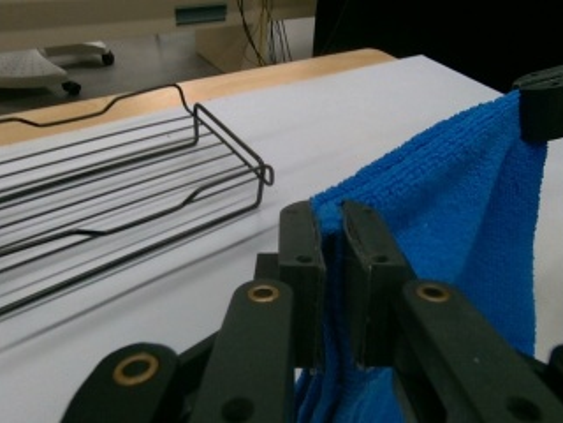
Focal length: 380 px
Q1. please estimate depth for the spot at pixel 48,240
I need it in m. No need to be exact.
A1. 0.27

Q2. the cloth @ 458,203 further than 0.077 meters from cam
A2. Yes.

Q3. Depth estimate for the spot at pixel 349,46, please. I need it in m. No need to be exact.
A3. 1.46

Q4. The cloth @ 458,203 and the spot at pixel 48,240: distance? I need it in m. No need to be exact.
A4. 0.26

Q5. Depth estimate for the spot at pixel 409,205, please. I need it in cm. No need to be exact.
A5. 11

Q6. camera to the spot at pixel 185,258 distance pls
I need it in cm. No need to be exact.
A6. 27

